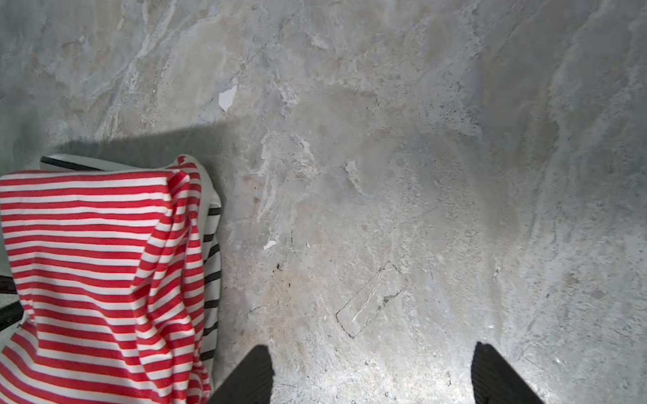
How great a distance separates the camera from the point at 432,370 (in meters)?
0.184

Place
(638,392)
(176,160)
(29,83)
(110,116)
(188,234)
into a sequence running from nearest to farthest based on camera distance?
(638,392)
(188,234)
(176,160)
(110,116)
(29,83)

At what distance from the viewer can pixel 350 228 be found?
0.207m

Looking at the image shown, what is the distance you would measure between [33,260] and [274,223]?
201 millimetres

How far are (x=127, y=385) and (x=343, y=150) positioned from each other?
21.8 centimetres

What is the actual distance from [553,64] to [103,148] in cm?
36.7

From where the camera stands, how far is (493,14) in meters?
0.163

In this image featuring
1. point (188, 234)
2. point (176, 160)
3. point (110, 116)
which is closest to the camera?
point (188, 234)

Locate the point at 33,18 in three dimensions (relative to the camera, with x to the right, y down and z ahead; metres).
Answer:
(-0.298, -0.182, 0.365)

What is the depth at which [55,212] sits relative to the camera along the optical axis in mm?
264

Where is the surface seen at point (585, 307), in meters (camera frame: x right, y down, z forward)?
(0.139, 0.053, 0.147)

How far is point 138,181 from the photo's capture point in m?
0.227

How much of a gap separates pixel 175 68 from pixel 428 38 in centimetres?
21.1

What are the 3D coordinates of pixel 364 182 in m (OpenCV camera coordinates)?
(0.029, -0.012, 0.202)

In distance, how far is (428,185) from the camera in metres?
0.183

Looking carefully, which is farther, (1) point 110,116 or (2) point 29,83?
(2) point 29,83

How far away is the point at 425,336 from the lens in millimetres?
186

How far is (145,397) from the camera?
0.238m

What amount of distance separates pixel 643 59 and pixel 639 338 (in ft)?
0.438

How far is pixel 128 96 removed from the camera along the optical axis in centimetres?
30.2

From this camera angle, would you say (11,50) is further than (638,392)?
Yes

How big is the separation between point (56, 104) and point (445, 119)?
14.98 inches

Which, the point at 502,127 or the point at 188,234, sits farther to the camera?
the point at 188,234
